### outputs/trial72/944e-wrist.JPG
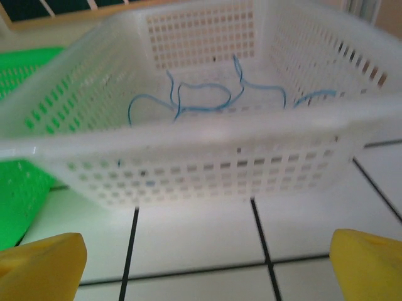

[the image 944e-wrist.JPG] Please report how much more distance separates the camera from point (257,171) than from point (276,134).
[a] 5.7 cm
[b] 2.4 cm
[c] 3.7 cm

a

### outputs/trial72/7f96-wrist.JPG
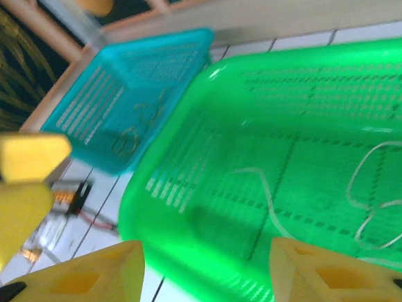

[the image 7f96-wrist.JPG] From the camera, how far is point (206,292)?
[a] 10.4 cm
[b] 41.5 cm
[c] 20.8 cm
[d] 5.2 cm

c

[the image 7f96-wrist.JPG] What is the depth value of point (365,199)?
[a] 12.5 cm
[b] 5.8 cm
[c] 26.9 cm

c

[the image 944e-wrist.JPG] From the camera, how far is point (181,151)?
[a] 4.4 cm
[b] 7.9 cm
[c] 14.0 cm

c

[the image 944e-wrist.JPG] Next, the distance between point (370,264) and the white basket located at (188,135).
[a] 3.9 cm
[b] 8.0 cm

b

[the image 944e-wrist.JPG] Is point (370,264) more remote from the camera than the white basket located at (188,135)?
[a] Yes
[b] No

b

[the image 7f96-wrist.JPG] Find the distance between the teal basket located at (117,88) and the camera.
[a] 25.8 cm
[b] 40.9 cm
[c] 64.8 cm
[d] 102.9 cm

c

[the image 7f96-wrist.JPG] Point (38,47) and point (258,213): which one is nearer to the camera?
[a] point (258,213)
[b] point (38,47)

a

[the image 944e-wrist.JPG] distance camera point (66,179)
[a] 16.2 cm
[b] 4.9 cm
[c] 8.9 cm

a

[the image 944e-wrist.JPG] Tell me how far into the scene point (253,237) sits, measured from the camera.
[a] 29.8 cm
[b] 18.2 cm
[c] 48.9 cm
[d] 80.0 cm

b

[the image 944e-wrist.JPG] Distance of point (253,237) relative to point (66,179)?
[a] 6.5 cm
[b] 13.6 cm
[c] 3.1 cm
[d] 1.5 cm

b

